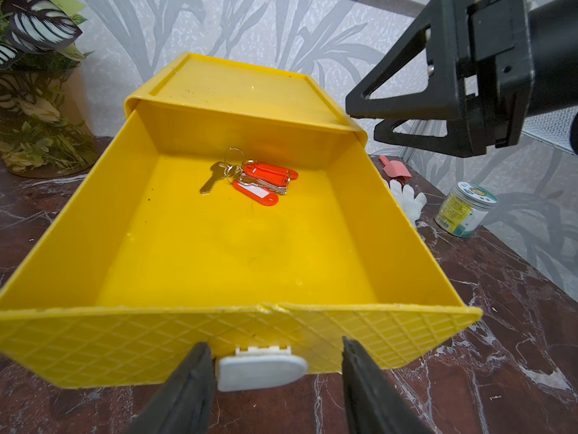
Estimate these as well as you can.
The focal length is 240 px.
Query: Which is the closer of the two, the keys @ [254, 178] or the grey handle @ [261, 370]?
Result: grey handle
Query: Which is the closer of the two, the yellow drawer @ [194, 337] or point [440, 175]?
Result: yellow drawer @ [194, 337]
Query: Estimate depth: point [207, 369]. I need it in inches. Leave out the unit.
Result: 3.5
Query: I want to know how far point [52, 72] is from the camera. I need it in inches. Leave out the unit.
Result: 13.8
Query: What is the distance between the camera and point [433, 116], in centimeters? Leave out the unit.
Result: 15.4
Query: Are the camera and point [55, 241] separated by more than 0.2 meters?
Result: no
